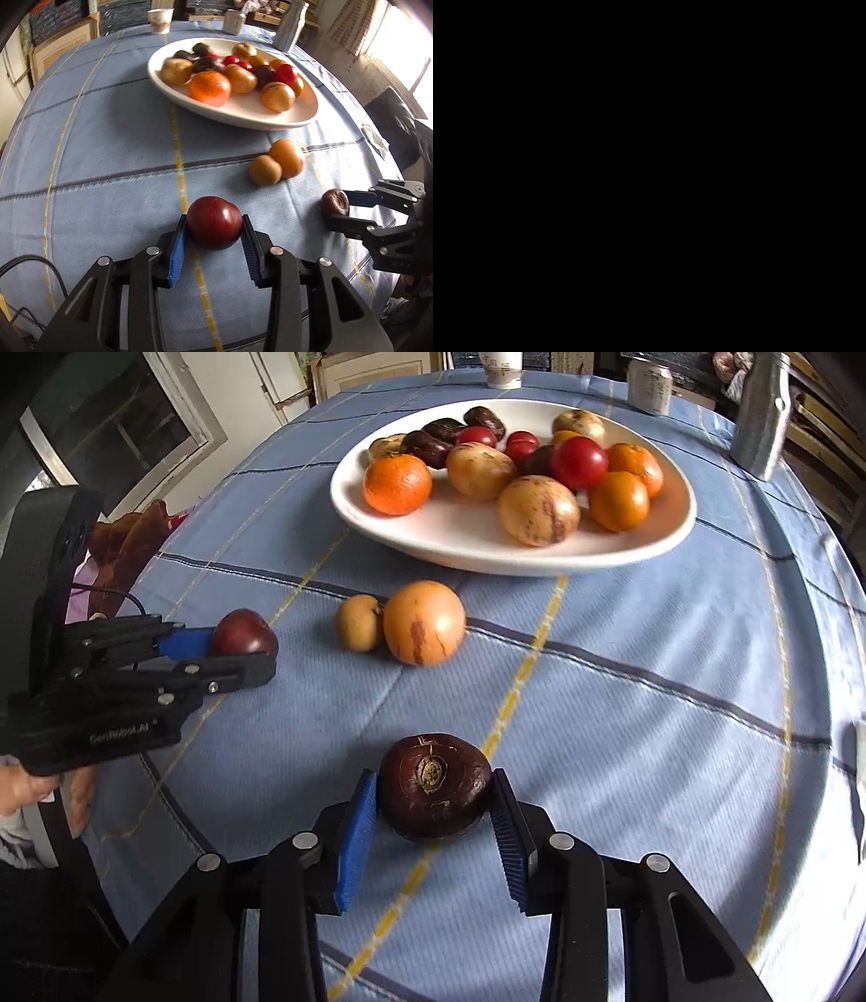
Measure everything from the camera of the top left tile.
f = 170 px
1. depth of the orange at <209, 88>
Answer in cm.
14.8
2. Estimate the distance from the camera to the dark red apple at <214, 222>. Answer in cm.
9.7
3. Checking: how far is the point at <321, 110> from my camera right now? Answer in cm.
24.5
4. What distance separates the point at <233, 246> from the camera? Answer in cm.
12.6
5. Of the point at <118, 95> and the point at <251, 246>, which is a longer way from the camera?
point at <118, 95>
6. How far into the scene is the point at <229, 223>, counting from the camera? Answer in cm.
9.9
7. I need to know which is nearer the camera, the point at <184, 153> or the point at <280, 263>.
point at <280, 263>
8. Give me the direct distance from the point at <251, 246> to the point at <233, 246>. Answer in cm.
4.7
